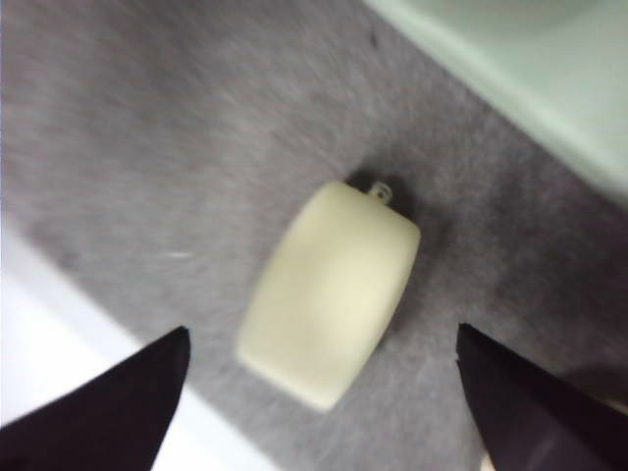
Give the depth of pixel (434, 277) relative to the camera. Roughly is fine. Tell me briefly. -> Roughly 14cm.
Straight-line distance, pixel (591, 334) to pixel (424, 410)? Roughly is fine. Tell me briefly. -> My estimate is 6cm.
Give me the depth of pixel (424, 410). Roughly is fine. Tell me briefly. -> I'd say 15cm.
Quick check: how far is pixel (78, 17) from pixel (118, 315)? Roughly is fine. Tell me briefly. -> I'd say 11cm.
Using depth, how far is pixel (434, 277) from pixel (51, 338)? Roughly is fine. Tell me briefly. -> Best guess: 16cm.
